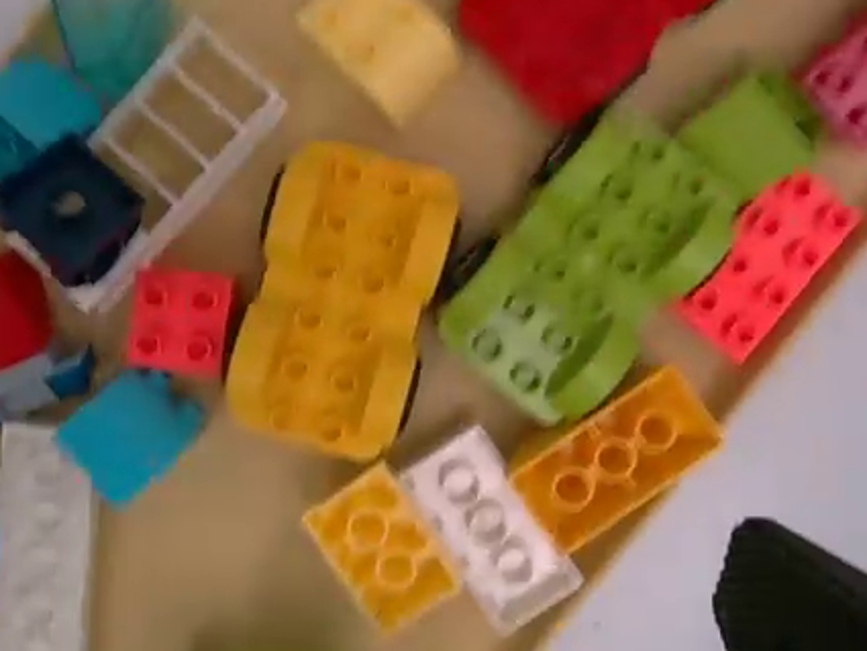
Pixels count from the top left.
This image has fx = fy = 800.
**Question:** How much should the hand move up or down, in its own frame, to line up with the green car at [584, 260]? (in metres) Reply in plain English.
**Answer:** For the arm to point straight at the green car at [584, 260], its up/down shift in the gripper's frame is 0.034 metres down.

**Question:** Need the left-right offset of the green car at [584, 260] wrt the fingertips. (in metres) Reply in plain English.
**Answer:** Measured sideways from the fingers, the position of the green car at [584, 260] is 0.078 metres right.

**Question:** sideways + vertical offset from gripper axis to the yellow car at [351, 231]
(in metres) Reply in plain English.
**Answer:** To line the gripper up with the yellow car at [351, 231] in its own frame, it should move 0.004 metres right and 0.026 metres down.

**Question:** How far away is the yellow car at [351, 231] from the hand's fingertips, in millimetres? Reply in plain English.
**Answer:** Measured at the fingertips, my distance to the yellow car at [351, 231] is 168 millimetres.

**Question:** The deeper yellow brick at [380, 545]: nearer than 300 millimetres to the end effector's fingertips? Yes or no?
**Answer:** Yes.

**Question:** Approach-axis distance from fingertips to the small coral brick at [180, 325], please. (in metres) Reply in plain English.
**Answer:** The axial distance from the jaws to the small coral brick at [180, 325] is 0.156 metres.

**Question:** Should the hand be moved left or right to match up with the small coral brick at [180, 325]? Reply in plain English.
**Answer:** To reach the small coral brick at [180, 325], the hand has to go left.

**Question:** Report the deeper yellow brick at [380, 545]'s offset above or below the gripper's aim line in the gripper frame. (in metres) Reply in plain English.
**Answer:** The gripper's vertical error to the deeper yellow brick at [380, 545], expressed in its own frame, is 0.118 metres down.

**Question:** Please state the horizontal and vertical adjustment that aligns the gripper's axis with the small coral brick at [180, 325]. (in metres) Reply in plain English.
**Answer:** To center the small coral brick at [180, 325] on the tool axis, the gripper moves 0.052 metres left and 0.055 metres down.

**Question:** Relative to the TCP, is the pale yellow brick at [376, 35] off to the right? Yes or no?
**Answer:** Yes.

